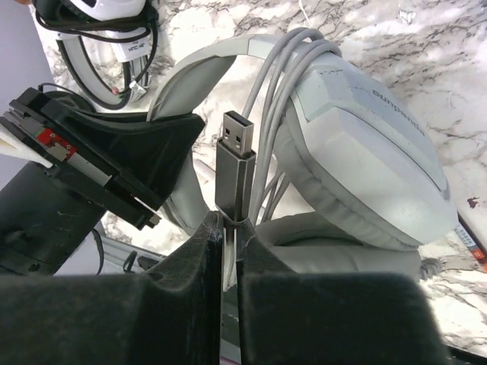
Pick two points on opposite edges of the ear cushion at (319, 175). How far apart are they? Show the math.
Real span ≈ 8.8 cm
Endpoints: (277, 130), (388, 248)
Span in the image = √((388 − 277)² + (248 − 130)²) = 162 px
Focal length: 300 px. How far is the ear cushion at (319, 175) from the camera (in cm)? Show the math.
Depth = focal length × real span / span in the image = 300 × 8.8 / 162 = 16.3 cm
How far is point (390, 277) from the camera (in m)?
0.03
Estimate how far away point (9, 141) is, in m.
0.15
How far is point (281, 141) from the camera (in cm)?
16.0
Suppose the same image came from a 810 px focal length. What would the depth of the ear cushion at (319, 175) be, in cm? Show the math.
Depth = focal length × real span / span in the image = 810 × 8.8 / 162 = 44.0 cm
